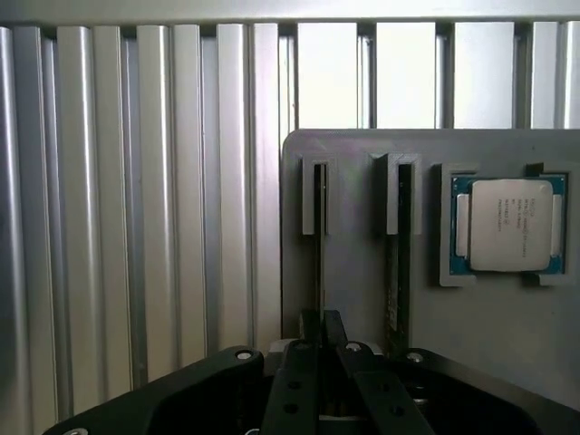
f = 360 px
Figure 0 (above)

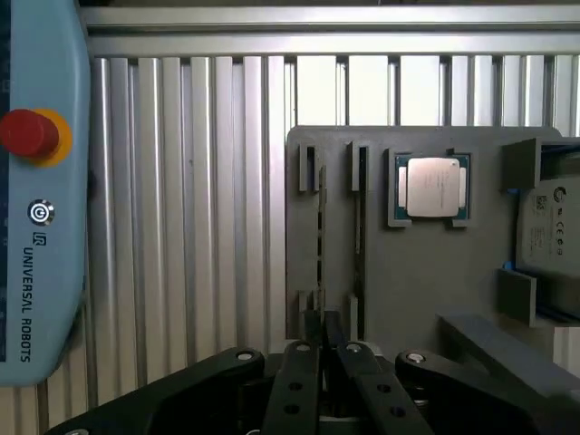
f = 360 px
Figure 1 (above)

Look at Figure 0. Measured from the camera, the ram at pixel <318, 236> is 16 cm away.
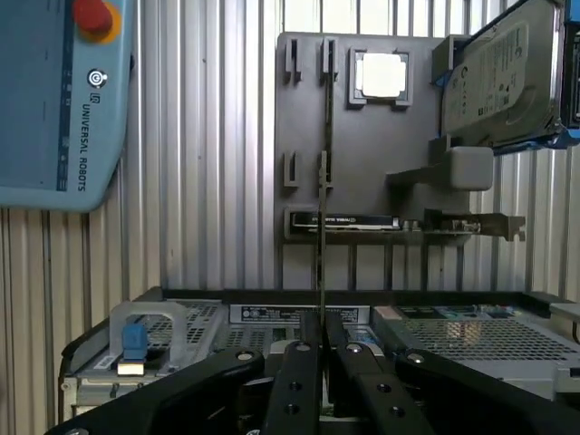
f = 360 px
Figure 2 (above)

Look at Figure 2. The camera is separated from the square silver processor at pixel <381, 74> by 35 cm.
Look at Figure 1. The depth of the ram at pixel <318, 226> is 27 cm.
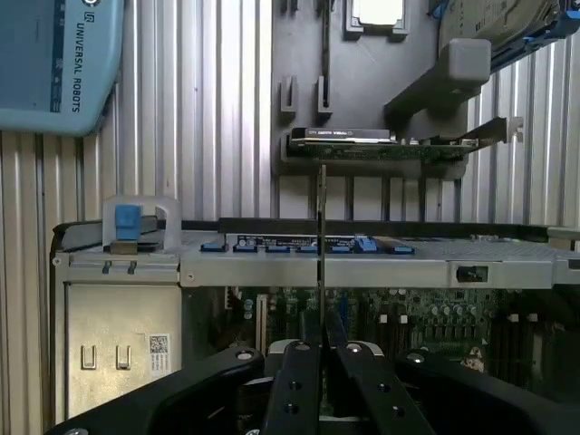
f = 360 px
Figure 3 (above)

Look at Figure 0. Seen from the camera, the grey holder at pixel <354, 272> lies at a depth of 18 cm.
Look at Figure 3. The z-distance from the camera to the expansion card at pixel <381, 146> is 30 cm.
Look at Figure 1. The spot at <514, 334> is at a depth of 27 cm.
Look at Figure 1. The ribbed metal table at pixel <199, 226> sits 28 cm from the camera.
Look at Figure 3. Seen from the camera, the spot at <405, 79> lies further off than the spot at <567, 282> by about 13 cm.
